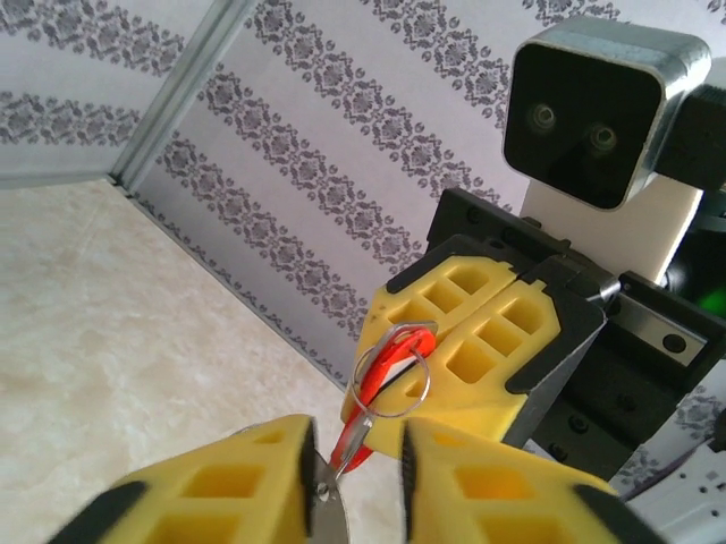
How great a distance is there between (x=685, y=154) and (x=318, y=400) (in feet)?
1.910

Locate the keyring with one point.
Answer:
(425, 390)

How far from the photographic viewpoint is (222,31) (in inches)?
25.94

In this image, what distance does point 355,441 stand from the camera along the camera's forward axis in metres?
0.111

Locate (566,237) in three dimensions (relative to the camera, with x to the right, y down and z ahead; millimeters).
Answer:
(75, -14, 158)

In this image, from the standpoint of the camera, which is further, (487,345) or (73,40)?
(73,40)

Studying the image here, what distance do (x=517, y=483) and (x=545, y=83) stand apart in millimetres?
103

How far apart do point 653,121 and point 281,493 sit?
11.5 centimetres

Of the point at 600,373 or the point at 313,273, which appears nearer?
the point at 600,373

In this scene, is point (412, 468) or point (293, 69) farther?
point (293, 69)

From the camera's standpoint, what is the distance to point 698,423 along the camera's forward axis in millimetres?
696

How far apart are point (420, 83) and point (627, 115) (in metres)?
0.588

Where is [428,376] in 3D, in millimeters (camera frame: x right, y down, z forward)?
(18, 25, 112)

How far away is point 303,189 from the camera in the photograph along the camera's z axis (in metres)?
0.721

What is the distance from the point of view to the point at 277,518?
0.201ft

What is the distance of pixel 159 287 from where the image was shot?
0.582 metres

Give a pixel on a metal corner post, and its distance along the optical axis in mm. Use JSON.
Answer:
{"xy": [182, 102], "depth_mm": 707}

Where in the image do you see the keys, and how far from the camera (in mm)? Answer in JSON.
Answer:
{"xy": [395, 349], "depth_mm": 106}

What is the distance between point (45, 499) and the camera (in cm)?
32.1

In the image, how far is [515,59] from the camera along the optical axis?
0.124m
